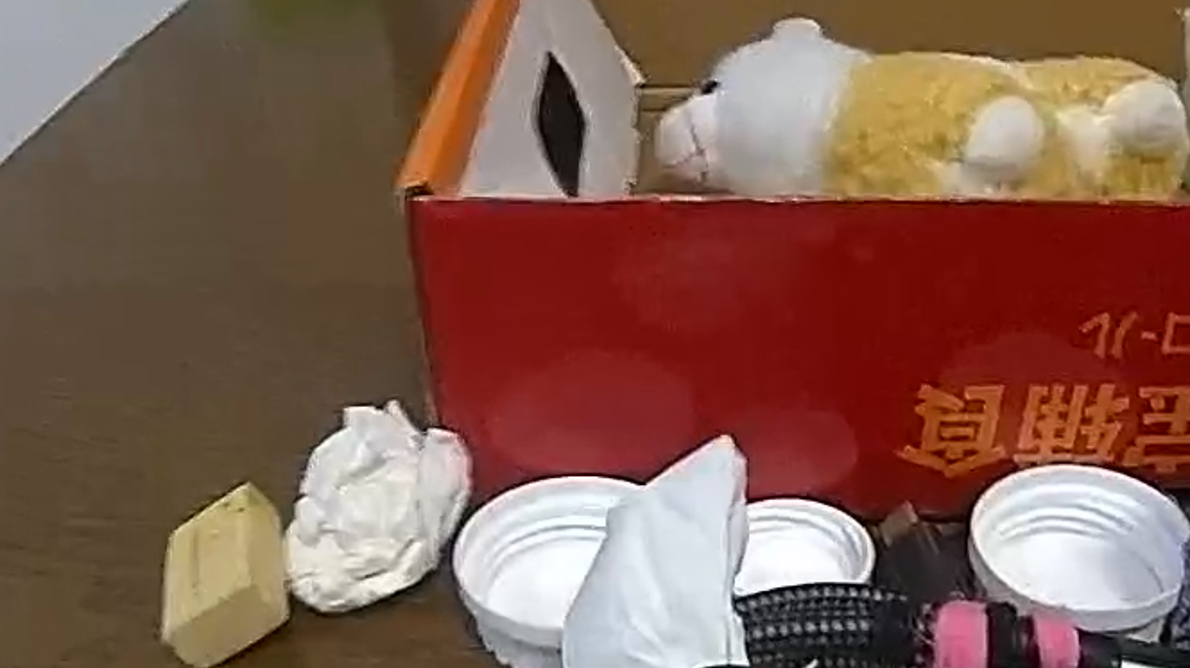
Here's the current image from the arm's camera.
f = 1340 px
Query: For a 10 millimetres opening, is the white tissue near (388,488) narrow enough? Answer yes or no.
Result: No.
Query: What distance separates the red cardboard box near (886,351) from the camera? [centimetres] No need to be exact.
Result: 23 centimetres or so.
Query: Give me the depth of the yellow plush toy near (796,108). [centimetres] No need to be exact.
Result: About 32 centimetres from the camera.
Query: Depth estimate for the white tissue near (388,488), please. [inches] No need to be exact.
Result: Estimated at 9 inches.
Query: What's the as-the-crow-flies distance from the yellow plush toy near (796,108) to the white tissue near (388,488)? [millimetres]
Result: approx 144 millimetres
